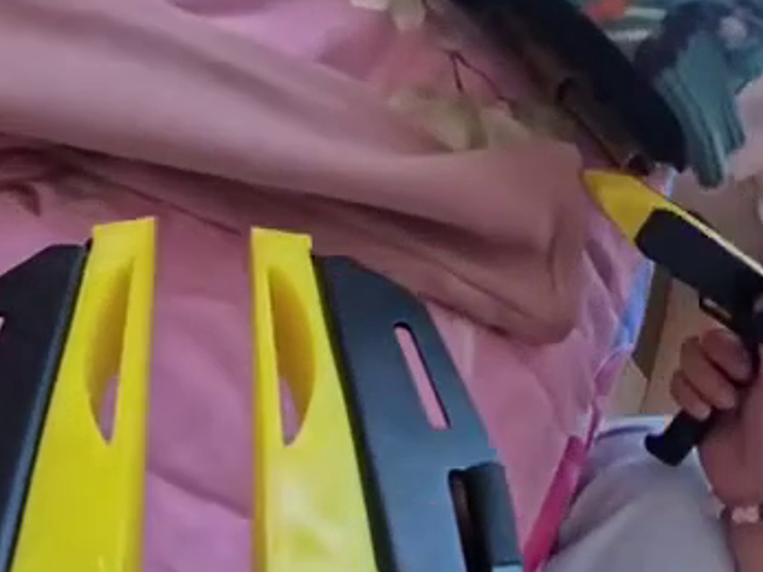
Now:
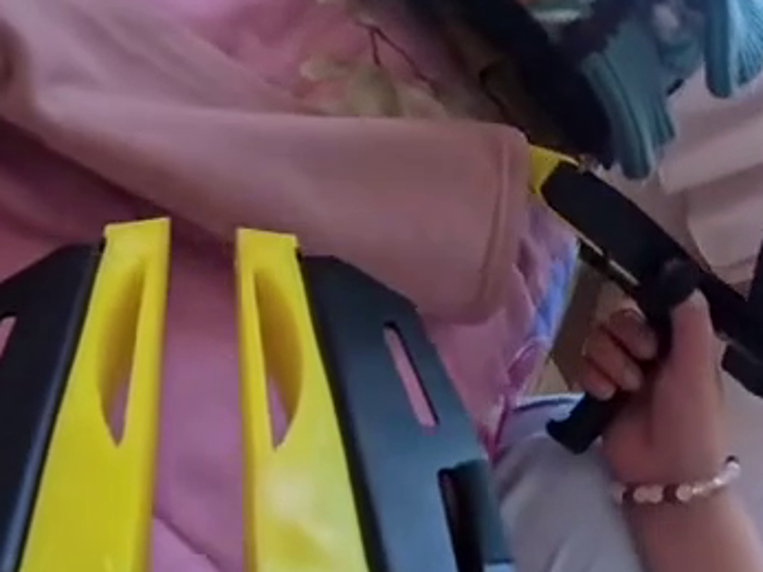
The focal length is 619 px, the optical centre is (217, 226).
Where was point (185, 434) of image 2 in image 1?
hidden
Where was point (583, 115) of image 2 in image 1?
[659, 127]
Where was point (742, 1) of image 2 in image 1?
out of view
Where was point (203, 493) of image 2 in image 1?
hidden
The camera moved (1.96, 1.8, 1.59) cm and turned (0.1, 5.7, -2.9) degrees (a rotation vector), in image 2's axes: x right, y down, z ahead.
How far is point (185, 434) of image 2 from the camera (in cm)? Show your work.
Same point in image 1: hidden, so can't triangulate
Depth: about 20.6 cm
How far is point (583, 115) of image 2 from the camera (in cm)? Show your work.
Same point in image 1: (659, 127)
Lens distortion: too large to triangulate
Depth: about 33.1 cm
